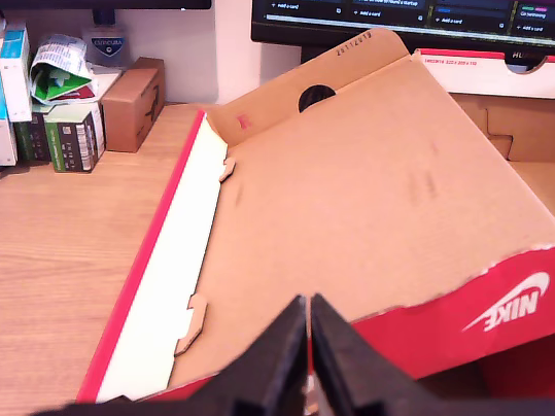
Input: Let me check the distance from pixel 141,39 to pixel 337,181. Give it in centimeters. Leave out the unit.
Output: 36.8
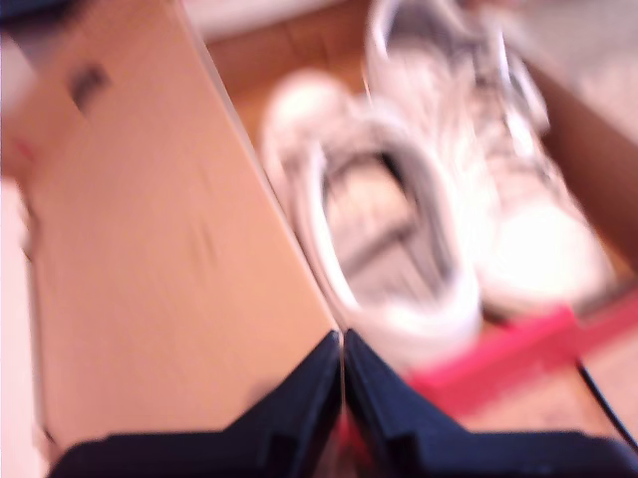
Input: Let me check the distance from pixel 308,48 to pixel 180,407. Give it in centimeters. Leave out the unit.
Output: 33.5
